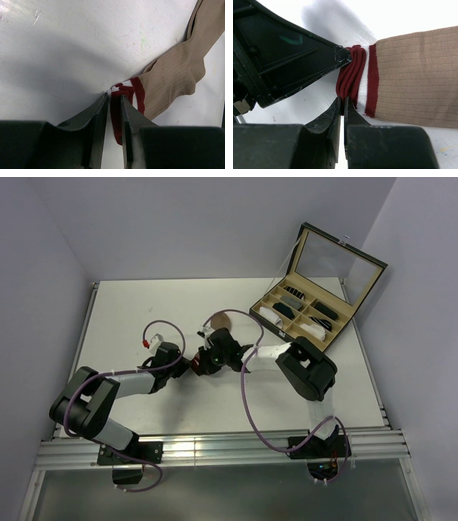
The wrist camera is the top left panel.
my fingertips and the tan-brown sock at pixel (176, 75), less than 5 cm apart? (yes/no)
no
